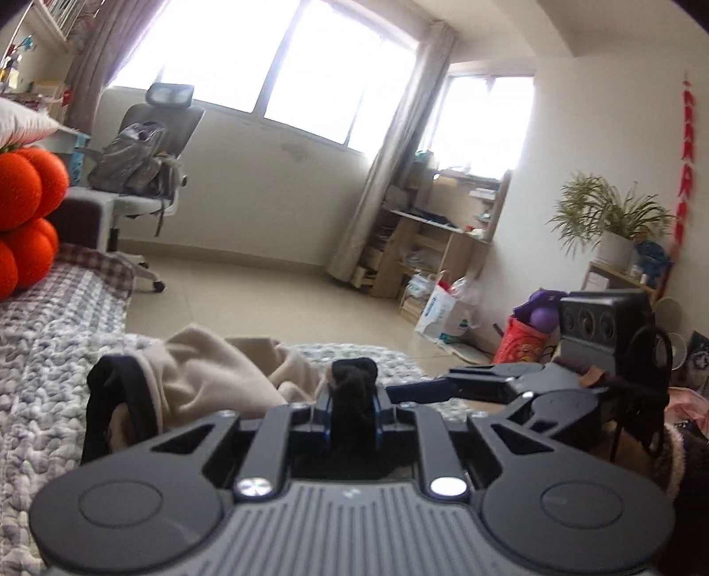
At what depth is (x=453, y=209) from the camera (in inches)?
97.44

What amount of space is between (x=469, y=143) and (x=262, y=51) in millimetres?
1809

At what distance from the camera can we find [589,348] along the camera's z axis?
179mm

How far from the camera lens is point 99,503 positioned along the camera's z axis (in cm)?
4.4

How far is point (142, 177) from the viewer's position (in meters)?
1.224

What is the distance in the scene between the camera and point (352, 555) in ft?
0.138

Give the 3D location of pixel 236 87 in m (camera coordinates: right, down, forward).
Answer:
(-0.810, -1.595, 1.847)

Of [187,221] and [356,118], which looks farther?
[356,118]

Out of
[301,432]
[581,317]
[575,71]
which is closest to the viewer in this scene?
[301,432]

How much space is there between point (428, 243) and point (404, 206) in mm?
390

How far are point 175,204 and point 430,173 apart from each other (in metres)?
2.100

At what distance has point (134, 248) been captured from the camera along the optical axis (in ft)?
5.974

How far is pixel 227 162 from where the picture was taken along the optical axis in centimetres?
201.9

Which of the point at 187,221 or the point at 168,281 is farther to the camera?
the point at 187,221

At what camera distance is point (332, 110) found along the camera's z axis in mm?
2274

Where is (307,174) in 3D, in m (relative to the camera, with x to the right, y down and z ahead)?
(-0.333, -1.057, 2.363)

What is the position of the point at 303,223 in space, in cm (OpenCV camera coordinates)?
(-37.2, -69.6, 251.5)

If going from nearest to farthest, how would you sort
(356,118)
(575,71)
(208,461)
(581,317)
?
(208,461)
(581,317)
(575,71)
(356,118)

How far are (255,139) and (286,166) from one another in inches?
12.70

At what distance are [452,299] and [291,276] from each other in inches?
47.60

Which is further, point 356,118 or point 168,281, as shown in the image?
point 356,118

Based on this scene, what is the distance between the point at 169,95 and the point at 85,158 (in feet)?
1.926

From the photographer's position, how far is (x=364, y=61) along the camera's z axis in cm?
219.7
